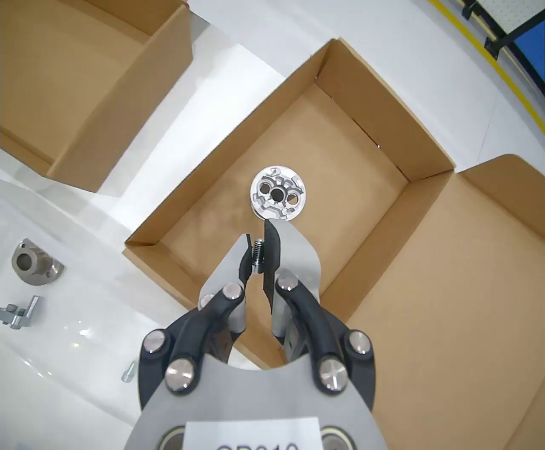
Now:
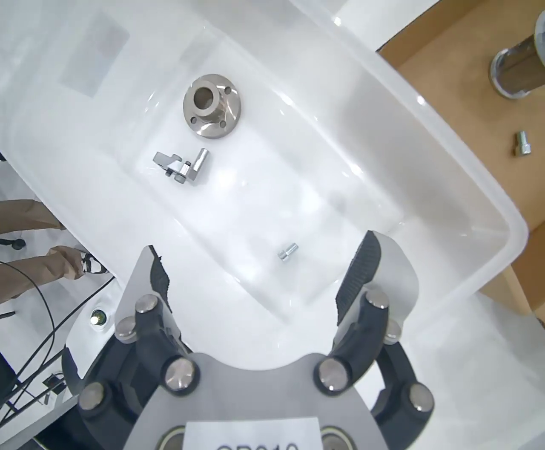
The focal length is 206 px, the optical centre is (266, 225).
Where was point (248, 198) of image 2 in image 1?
[83, 332]
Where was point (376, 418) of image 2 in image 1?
on the gripper
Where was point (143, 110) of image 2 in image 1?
out of view
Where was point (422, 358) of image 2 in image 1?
hidden
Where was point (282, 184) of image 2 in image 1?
[111, 314]
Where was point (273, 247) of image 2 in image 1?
[115, 370]
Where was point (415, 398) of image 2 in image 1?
on the gripper
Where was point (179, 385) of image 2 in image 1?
on the gripper
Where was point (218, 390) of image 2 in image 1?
on the gripper
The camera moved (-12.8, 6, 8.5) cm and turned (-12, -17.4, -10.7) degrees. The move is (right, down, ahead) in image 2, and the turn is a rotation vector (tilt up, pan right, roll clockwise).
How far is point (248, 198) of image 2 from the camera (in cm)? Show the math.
In image 1: (83, 332)
Lens distortion: too large to triangulate
Depth by eye ≈ 21.6 cm
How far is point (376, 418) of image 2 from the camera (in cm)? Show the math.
In image 1: it moves with the camera, so can't triangulate
Depth by eye ≈ 6.2 cm
